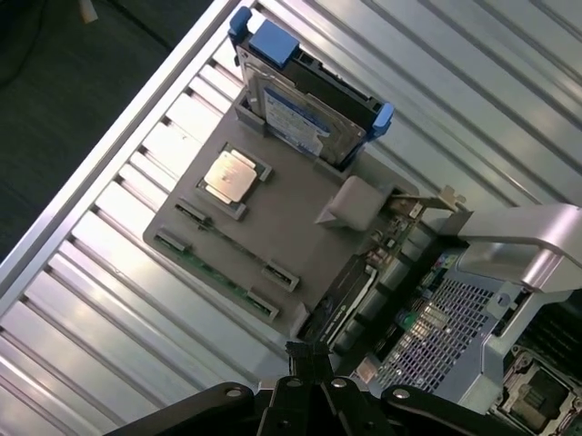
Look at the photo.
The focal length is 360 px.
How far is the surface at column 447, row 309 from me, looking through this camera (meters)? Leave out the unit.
0.292

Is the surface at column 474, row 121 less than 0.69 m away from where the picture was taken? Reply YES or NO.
YES

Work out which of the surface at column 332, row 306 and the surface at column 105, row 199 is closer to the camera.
surface at column 332, row 306

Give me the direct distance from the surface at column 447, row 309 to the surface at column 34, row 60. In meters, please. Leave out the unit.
1.474

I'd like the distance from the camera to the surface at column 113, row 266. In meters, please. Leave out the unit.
0.372

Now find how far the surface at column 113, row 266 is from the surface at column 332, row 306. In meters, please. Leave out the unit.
0.231

